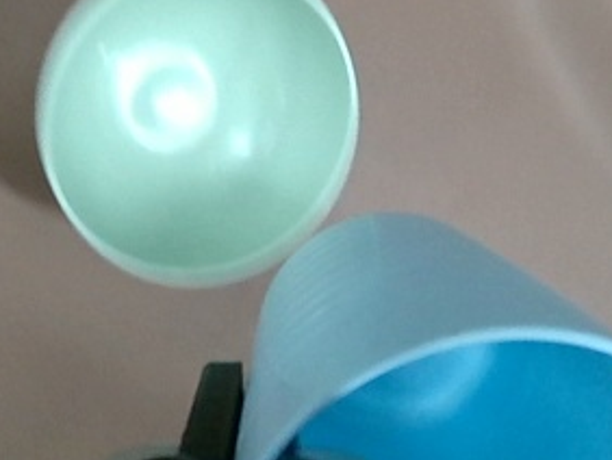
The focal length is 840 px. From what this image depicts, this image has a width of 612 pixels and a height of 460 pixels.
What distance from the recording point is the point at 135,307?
40.7cm

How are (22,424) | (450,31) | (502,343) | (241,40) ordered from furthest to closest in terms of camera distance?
(450,31), (22,424), (241,40), (502,343)

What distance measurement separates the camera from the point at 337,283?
0.161 m

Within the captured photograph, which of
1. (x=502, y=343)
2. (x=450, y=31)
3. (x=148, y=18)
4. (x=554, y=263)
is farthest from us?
(x=554, y=263)

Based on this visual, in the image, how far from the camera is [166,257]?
35.6cm

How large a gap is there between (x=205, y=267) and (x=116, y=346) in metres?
0.079

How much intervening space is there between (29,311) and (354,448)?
0.726ft

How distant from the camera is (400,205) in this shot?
0.458m

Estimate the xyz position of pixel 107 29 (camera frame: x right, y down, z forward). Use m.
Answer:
(-0.080, -0.081, 0.332)

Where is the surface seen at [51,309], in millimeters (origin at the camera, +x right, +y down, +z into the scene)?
(-116, 35, 388)

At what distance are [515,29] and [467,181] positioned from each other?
0.089 m

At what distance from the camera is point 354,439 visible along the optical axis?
0.210m

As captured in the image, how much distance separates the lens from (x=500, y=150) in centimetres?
47.9

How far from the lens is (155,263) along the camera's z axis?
0.348 meters

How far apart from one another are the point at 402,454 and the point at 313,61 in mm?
200

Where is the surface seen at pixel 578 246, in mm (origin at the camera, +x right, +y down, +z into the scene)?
(169, 9, 528)

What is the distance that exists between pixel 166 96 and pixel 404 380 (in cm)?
20.4

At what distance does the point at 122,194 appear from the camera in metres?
0.361

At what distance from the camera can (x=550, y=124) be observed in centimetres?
49.1

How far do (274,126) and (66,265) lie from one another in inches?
4.47

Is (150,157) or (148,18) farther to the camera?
(150,157)

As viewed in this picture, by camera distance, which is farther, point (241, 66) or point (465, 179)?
point (465, 179)

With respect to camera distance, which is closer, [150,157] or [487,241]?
[150,157]
